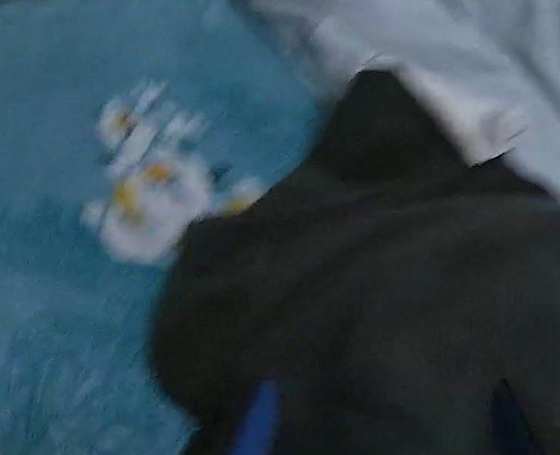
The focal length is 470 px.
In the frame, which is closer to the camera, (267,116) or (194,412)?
(194,412)

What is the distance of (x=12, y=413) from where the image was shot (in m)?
0.19

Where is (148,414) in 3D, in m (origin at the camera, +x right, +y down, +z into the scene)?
(-0.070, 0.091, 0.217)

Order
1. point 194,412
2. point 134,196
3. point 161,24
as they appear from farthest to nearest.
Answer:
point 161,24 → point 134,196 → point 194,412

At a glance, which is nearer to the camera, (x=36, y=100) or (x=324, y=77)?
(x=36, y=100)

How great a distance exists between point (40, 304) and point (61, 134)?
0.469 feet

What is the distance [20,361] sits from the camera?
21.2 cm

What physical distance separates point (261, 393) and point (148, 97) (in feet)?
1.09

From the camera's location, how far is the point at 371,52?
1.600 feet

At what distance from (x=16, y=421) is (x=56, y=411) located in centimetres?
2.3

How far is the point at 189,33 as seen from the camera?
468 millimetres

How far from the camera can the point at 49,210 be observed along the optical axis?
0.918 feet

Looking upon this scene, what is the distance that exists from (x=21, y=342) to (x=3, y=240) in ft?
0.23

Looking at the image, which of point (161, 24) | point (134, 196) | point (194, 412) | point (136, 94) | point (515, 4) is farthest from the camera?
point (515, 4)

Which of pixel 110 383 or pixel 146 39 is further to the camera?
pixel 146 39

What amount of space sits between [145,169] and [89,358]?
0.15 meters

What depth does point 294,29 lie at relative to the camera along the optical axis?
487 mm

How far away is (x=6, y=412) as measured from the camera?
0.631ft

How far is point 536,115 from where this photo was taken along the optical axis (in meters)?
0.55

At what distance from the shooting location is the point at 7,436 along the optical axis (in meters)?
0.18

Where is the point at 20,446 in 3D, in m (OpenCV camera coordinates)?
(-0.131, 0.098, 0.183)

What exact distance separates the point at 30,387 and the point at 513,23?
2.737 feet

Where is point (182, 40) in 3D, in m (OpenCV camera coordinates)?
(-0.108, -0.193, 0.455)
